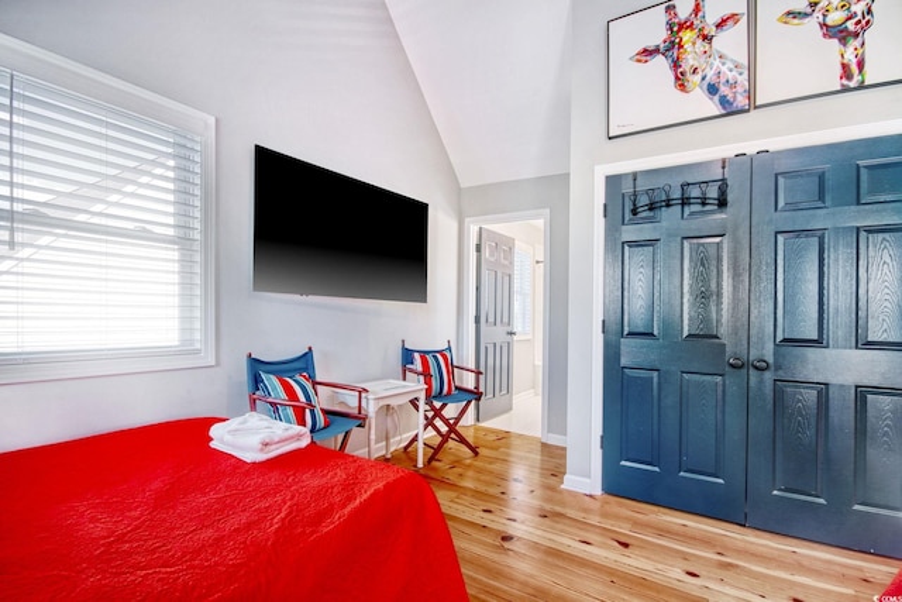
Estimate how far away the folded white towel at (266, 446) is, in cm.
152.9
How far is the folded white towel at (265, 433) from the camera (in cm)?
158.1
